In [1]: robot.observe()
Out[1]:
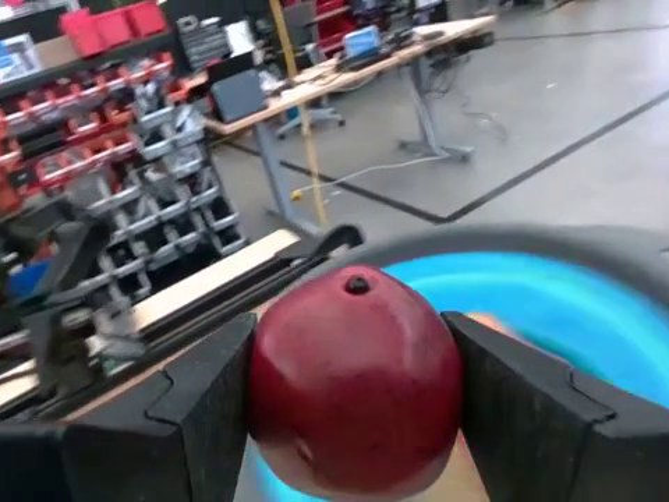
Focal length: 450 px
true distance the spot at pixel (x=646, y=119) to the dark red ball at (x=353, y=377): 3.5 m
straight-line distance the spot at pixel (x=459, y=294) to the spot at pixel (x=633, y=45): 5.0 m
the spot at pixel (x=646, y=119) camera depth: 2.9 m
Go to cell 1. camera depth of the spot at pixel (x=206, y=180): 2.3 m
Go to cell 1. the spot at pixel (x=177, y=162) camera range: 2.2 m
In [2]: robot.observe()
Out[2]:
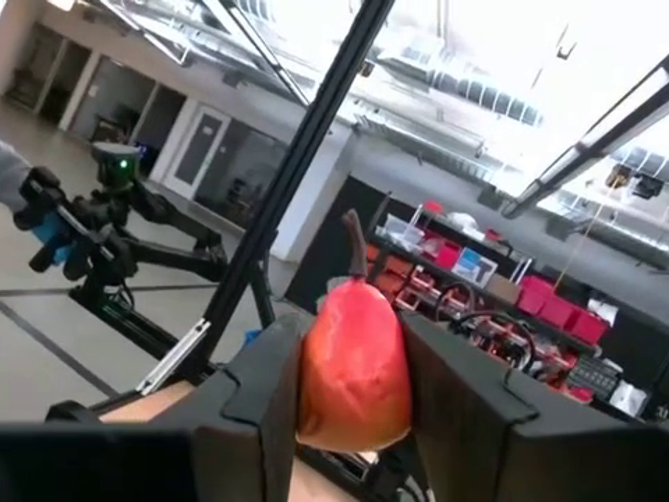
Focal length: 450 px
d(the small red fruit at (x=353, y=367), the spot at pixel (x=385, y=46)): 4.1 m
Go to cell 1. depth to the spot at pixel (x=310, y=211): 2.9 m
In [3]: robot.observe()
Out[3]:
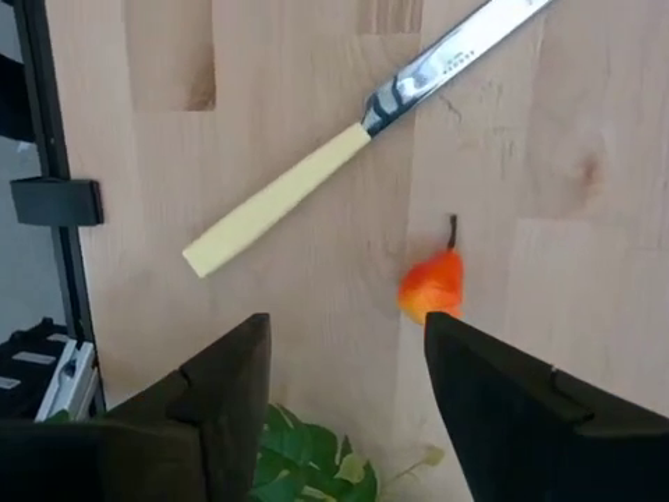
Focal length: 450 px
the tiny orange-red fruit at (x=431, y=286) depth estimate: 0.2 m
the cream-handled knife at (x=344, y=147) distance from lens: 0.2 m
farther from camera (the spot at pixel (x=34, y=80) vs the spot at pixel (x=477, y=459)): The spot at pixel (x=34, y=80)
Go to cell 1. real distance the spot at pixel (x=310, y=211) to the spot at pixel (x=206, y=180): 0.8 m
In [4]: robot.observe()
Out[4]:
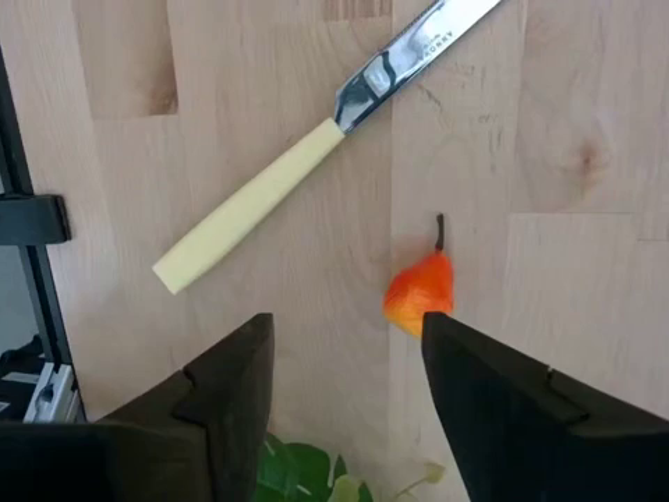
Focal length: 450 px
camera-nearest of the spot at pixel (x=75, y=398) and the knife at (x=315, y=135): The knife at (x=315, y=135)
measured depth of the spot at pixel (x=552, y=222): 0.2 m
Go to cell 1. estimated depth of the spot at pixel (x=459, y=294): 0.3 m
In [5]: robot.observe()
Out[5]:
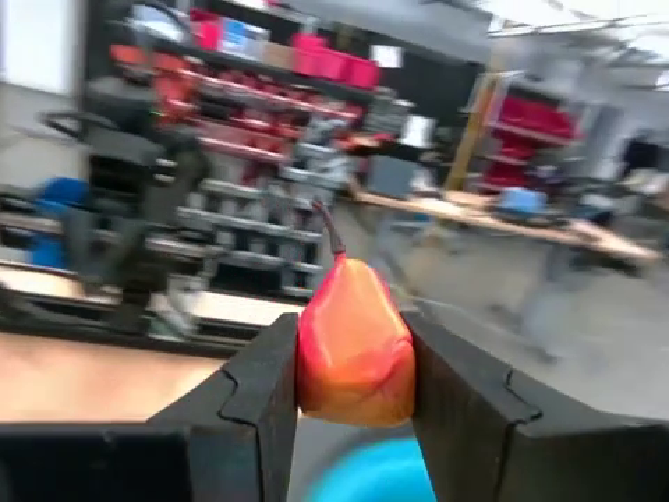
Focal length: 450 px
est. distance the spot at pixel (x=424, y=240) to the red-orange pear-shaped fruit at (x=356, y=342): 4.6 m
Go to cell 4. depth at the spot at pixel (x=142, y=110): 0.2 m
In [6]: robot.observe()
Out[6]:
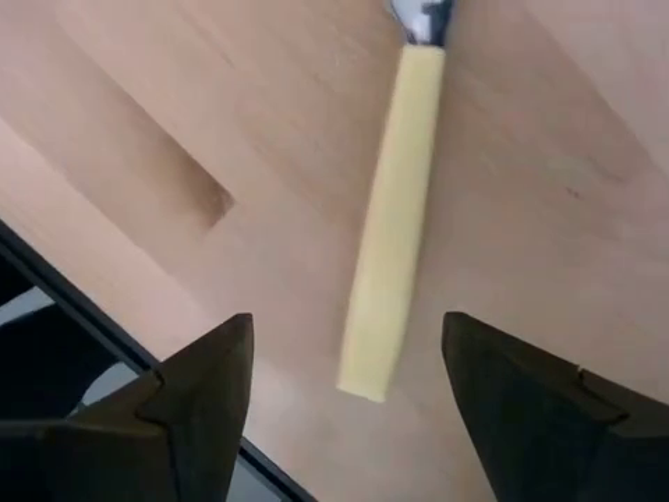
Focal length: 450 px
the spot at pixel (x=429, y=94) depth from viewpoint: 0.1 m
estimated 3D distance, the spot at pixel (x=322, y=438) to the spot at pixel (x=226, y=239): 0.1 m
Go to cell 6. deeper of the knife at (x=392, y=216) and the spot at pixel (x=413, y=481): The spot at pixel (x=413, y=481)
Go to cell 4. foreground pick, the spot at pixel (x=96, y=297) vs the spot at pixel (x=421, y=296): The spot at pixel (x=421, y=296)
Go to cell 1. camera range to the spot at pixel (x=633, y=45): 4.2 m
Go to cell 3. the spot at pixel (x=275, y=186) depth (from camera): 0.2 m
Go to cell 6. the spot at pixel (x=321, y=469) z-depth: 0.2 m
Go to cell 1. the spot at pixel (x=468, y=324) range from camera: 0.1 m
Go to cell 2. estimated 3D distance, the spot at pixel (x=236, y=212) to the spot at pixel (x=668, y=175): 4.1 m
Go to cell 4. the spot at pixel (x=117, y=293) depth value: 0.2 m
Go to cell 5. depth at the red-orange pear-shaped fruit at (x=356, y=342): 0.1 m
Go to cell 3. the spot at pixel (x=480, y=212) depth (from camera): 0.2 m
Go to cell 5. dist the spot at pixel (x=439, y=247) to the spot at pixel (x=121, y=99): 4.3 m
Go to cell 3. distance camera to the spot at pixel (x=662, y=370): 0.2 m
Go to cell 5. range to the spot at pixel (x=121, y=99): 0.4 m
